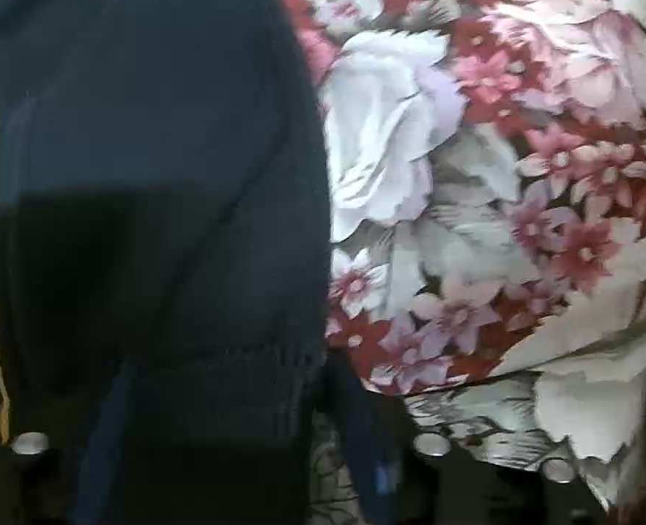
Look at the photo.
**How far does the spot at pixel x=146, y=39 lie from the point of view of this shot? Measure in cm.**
16.3

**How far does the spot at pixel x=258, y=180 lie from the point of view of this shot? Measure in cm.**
14.4

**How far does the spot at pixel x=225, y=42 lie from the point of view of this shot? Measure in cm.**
15.7

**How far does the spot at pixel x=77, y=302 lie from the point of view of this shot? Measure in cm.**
15.0

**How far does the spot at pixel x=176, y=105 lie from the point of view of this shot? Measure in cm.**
15.6

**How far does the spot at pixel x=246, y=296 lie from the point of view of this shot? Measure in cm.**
13.8

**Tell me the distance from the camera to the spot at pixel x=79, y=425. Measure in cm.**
7.8

